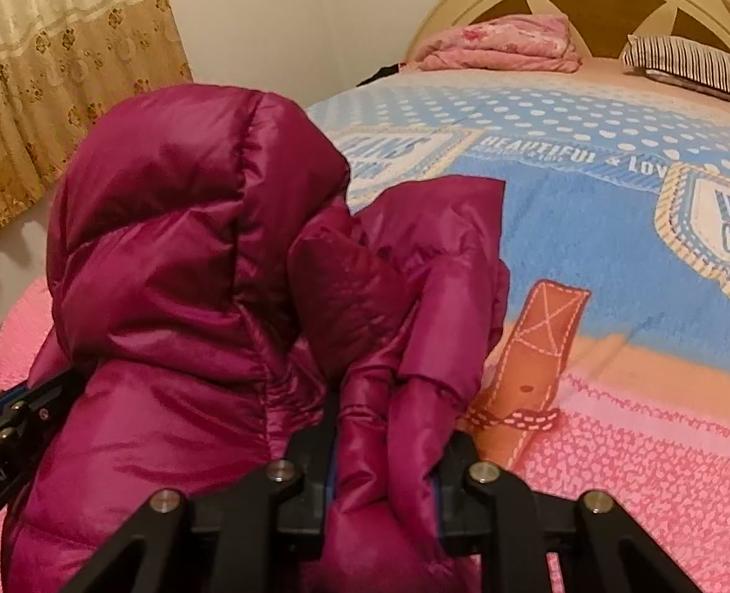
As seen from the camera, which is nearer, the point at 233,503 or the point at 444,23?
the point at 233,503

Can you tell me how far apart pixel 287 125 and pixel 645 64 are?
137.3 centimetres

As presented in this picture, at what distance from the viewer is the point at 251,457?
0.335ft

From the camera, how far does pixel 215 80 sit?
142.3 cm

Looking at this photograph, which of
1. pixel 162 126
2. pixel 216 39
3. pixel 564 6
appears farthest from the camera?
pixel 216 39

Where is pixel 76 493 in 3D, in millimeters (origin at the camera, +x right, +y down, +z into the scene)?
(-84, 56, 75)

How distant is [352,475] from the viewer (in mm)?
81

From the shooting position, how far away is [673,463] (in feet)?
0.454

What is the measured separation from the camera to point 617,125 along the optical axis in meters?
0.508

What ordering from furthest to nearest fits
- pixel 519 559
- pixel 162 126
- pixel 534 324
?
pixel 534 324
pixel 162 126
pixel 519 559

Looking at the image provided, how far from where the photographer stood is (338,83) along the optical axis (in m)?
1.983

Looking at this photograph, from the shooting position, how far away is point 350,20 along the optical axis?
5.561ft

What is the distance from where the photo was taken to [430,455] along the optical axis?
8.2 cm

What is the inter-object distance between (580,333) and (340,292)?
194 mm

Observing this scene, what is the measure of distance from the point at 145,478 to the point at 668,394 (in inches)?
10.05

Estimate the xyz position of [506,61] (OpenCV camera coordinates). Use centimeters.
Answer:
(44.4, -75.5, 99.3)

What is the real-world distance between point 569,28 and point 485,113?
1084mm

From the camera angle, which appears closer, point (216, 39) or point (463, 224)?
point (463, 224)

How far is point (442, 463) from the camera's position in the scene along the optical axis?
0.266 feet

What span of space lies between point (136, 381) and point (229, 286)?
0.042 metres

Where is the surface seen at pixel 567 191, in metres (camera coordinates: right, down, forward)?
(0.216, -0.113, 0.358)

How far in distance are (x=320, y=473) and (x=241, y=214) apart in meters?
0.076

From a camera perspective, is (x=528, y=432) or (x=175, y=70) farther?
(x=175, y=70)
